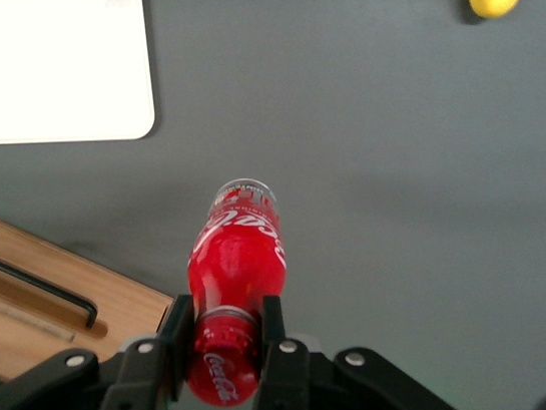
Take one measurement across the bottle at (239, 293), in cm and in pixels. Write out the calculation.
Actual span ≈ 4.1 cm
Endpoints: (190, 293), (281, 293)
Span in the image = 281 − 190 = 91 px
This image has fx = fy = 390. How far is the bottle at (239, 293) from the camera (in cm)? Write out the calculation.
Distance = focal length × actual span / span in the image = 390 × 4.1 / 91 = 17.6 cm
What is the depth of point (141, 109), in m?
0.532
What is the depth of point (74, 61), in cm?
51.4
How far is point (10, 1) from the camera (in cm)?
49.1
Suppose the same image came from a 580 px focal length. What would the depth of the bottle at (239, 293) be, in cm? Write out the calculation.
Distance = focal length × actual span / span in the image = 580 × 4.1 / 91 = 26.1 cm
